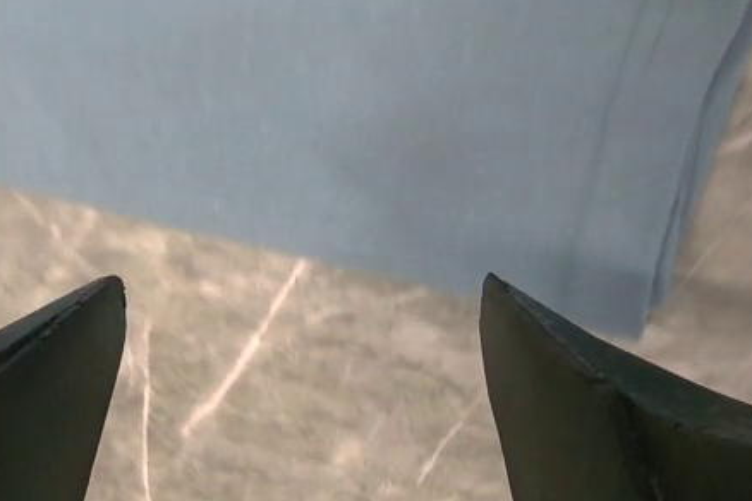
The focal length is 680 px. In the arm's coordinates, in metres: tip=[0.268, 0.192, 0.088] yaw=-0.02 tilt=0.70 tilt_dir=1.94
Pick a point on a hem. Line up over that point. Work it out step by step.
Hem: pixel (382, 270)
Going straight down, the gripper lands at: (381, 213)
Gap right in the image ≈ 0.000 m
Gap up in the image ≈ -0.020 m
Image right, in the arm's axes = (cos(yaw), sin(yaw)) = (cos(-0.02), sin(-0.02)) = (1.000, -0.020)
Image up, in the arm's axes = (-sin(yaw), cos(yaw)) = (0.020, 1.000)
Move = gap right × image right + gap up × image up = 0.000 × (1.000, -0.020) + (-0.020) × (0.020, 1.000) = (0.000, -0.020) m
Target = tip + move = (0.268, 0.192) + (0.000, -0.020) = (0.268, 0.172) m
Length of the move = √(0.000² + (-0.020)²) = 0.02000 m
Already lined up (within 0.02 m)? 0.02000 ≥ 0.02, so no
